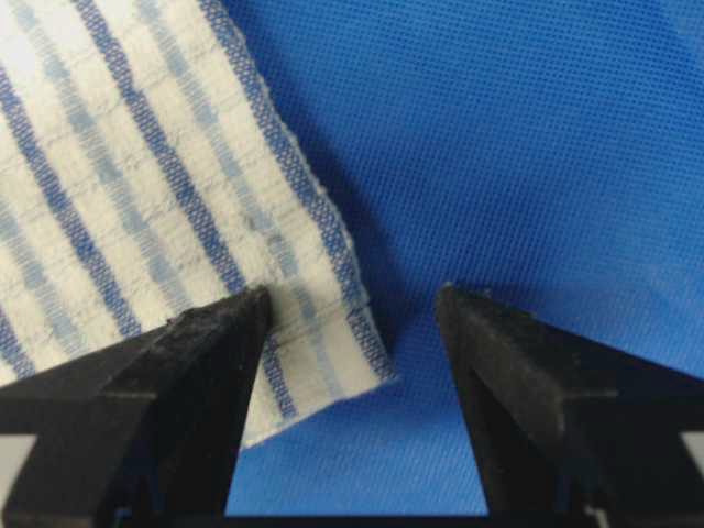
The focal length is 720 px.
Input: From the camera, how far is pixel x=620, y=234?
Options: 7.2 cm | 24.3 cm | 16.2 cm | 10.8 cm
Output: 16.2 cm
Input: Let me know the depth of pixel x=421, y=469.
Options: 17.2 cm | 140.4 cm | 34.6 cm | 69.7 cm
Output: 17.2 cm
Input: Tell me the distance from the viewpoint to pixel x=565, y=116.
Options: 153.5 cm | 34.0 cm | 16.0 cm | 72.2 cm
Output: 16.0 cm
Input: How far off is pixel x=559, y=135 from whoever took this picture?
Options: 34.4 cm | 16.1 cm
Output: 16.1 cm
